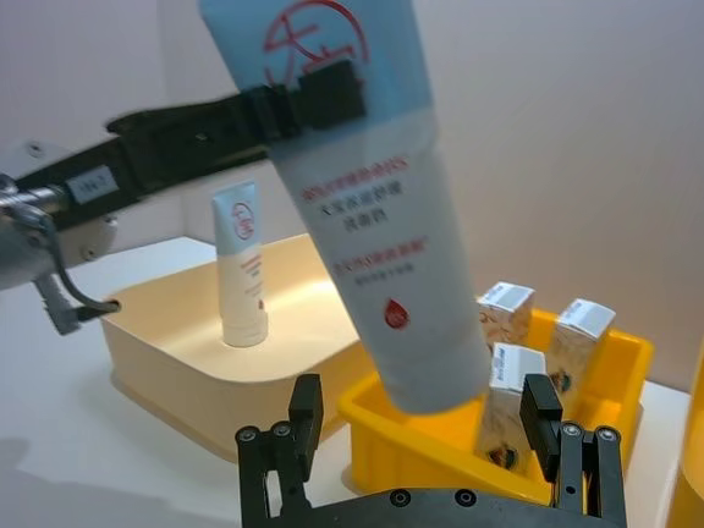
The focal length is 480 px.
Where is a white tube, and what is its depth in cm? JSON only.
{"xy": [235, 204], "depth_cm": 47.9}
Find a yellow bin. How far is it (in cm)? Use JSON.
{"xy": [400, 449], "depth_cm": 29.6}
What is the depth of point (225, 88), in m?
0.74
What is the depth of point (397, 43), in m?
0.15
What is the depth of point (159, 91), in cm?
80.8
